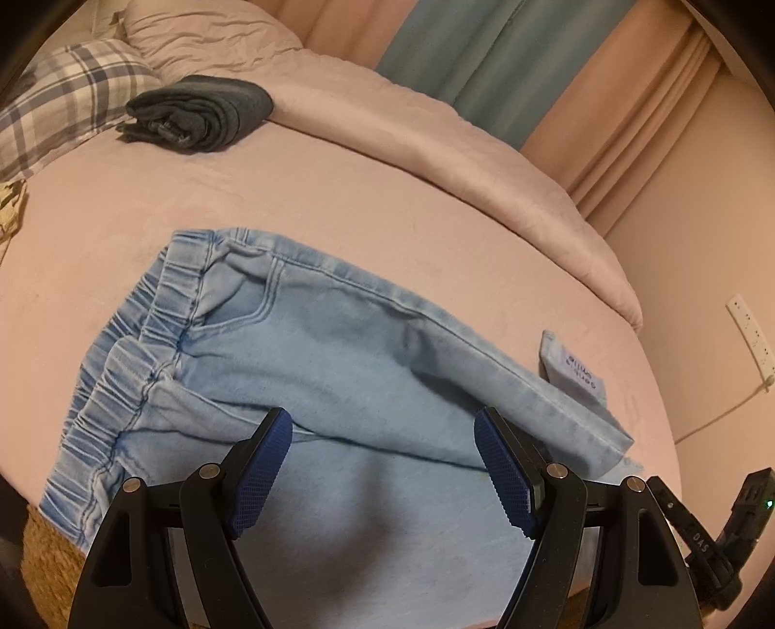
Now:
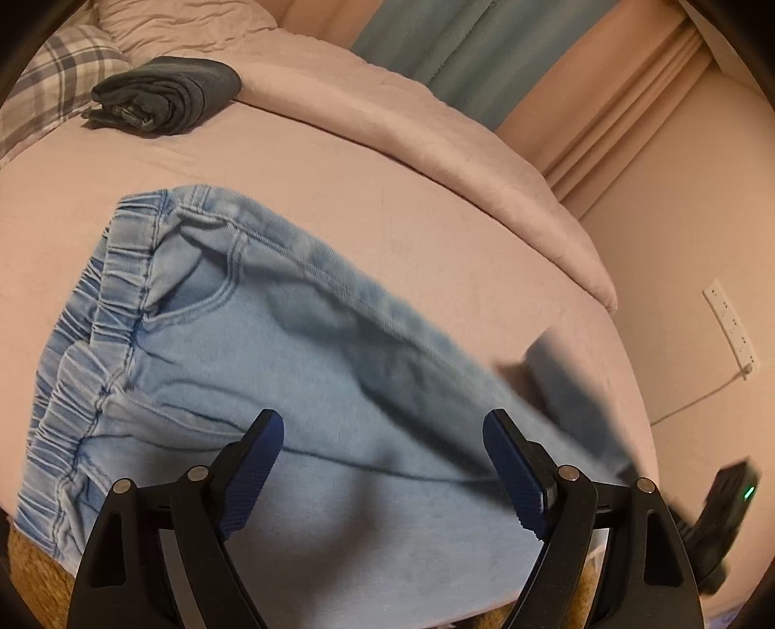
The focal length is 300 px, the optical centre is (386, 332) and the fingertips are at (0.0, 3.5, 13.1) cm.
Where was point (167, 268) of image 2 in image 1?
[215, 286]
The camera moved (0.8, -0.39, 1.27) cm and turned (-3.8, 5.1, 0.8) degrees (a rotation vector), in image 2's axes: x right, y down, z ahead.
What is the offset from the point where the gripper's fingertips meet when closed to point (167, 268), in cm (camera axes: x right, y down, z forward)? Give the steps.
In image 1: (215, 286)
Lens distortion: too large to triangulate
Depth by eye ≈ 14.4 cm
Right of the camera ≈ -13.3 cm
Down from the camera ≈ -3.9 cm
Offset = (right, down, depth) - fingertips = (-13.3, -3.9, 14.4) - (0.0, 3.5, 13.1) = (-13.3, -7.4, 1.3) cm
Would the fingertips close on that exact spot? no
